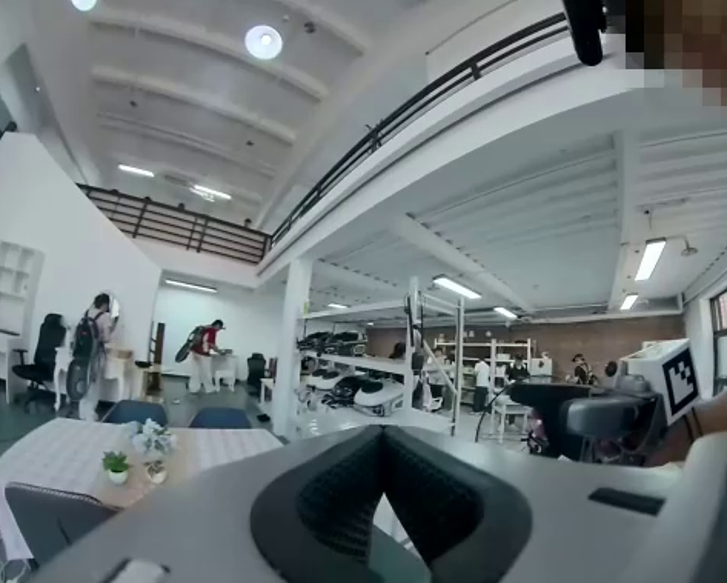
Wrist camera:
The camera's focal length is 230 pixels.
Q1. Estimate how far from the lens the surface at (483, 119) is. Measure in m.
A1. 1.16

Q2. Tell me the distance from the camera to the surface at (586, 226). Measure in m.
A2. 1.90

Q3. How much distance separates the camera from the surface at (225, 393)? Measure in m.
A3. 4.35

